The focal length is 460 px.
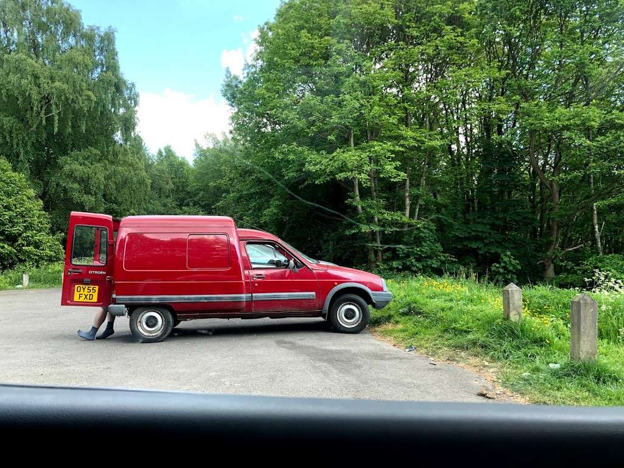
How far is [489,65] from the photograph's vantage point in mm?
18672

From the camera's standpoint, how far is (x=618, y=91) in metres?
16.8

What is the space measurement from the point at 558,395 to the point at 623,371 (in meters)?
0.77

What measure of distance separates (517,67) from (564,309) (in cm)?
1379

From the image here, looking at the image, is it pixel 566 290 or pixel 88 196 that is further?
pixel 88 196

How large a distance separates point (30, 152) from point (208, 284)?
20.5 meters

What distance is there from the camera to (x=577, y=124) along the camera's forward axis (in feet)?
52.0

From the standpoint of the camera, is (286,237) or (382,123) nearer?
(382,123)

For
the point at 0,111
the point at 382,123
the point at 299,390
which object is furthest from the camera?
the point at 0,111

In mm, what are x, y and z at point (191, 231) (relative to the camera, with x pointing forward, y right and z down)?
(7195, -1895, -43)

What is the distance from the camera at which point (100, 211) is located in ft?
74.0

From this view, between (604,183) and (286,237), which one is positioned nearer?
(604,183)

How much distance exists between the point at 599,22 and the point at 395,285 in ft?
45.6

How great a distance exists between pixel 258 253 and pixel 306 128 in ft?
33.5

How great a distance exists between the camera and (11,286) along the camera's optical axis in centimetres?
1852

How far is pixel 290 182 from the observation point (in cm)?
1923

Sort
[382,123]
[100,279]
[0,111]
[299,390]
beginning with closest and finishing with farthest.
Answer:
1. [299,390]
2. [100,279]
3. [382,123]
4. [0,111]

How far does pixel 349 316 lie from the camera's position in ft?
25.2

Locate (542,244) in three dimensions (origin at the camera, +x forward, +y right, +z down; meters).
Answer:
(20.16, 10.17, 0.44)

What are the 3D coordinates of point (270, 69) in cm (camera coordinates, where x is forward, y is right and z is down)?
(1991, -182, -718)

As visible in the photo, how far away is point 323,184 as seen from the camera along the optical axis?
19.0 metres

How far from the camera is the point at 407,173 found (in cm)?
1867

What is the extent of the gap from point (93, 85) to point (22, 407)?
2637 centimetres
